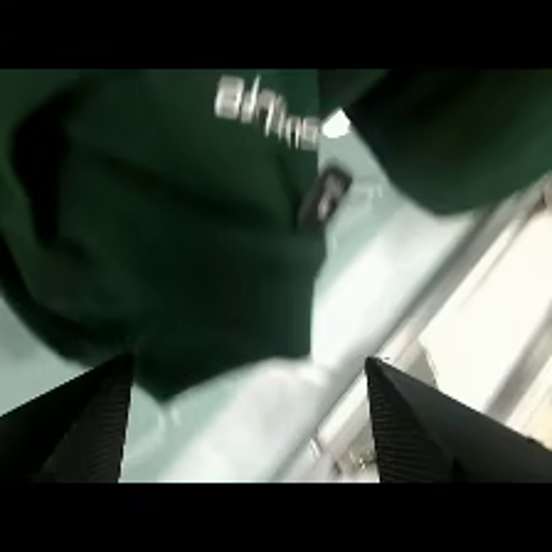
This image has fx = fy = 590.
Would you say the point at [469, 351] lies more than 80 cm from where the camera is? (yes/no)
No

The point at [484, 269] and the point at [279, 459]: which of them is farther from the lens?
The point at [484, 269] is more distant.

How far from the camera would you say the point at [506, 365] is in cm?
I'd say 39.9 cm.

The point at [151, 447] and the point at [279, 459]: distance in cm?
My estimate is 7.5 cm.

